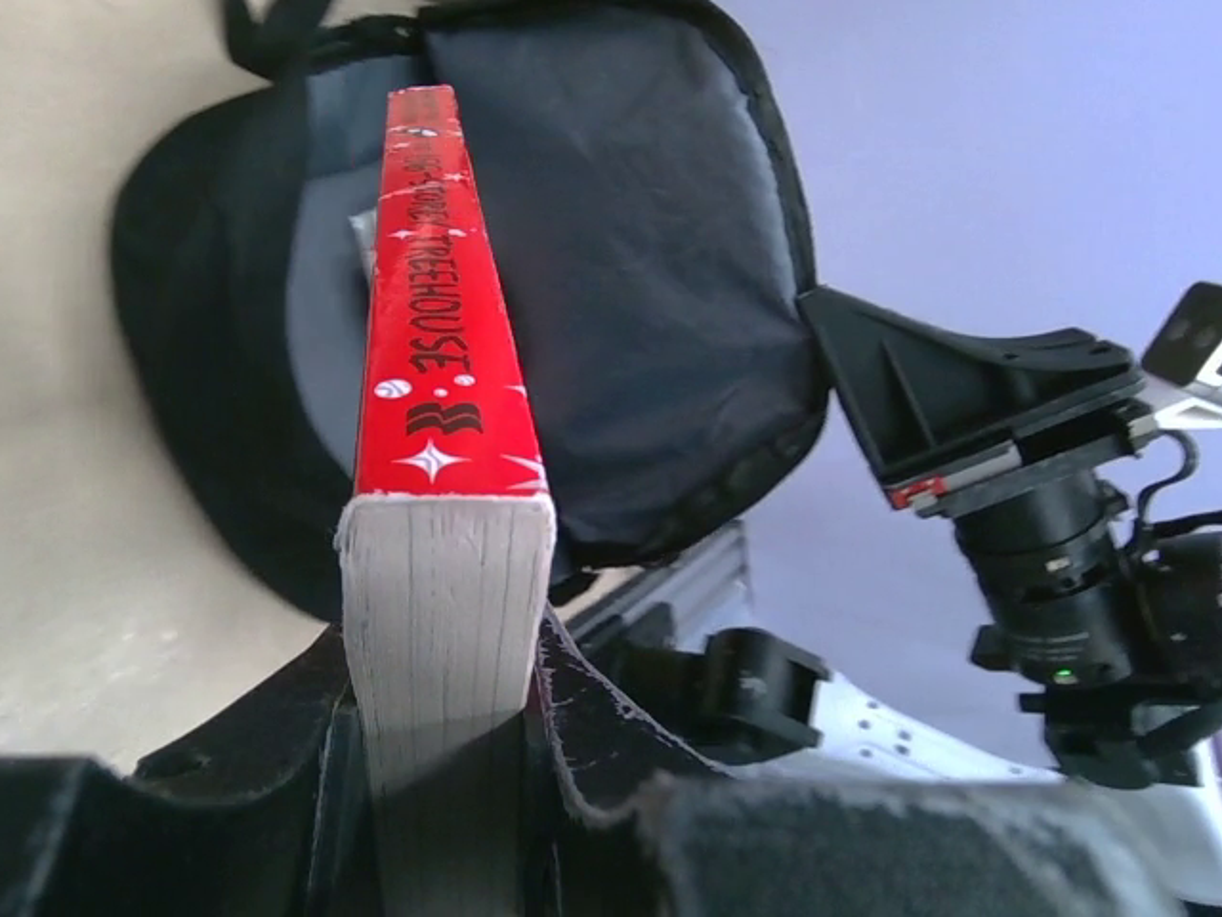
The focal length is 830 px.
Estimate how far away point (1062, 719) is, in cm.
37.8
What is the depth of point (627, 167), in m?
0.345
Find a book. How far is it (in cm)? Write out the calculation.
Location: (443, 543)
Edge pixels: (352, 500), (550, 500)
Apparent size = 550 - 352 = 198 px
Physical size: about 1.9 cm
Distance from the camera = focal length * physical size / apparent size = 830 * 1.9 / 198 = 8.0 cm
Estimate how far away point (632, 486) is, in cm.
38.7
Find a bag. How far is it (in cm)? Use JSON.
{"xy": [625, 132], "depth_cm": 34.3}
